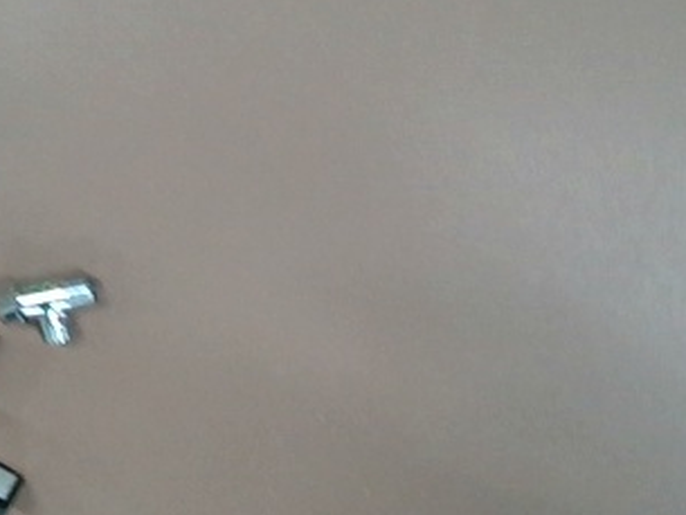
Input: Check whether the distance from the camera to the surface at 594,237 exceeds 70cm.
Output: No
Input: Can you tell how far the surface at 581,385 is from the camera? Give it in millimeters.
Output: About 571mm
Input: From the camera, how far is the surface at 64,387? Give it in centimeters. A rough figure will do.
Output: About 54cm
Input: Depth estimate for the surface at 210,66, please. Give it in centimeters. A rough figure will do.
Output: About 51cm
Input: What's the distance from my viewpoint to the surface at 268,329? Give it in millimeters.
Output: About 544mm
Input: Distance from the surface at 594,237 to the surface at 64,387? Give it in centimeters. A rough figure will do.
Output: About 34cm
